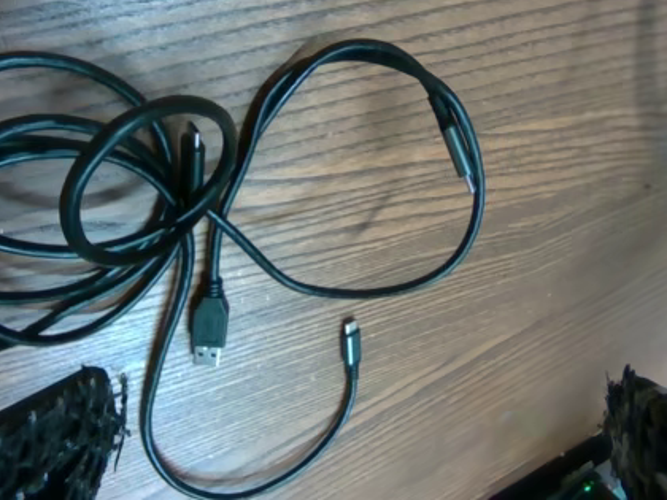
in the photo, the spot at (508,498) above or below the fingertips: below
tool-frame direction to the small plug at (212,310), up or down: down
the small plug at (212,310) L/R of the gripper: left
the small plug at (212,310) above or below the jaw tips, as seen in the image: above
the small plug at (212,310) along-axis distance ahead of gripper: 12.7 cm
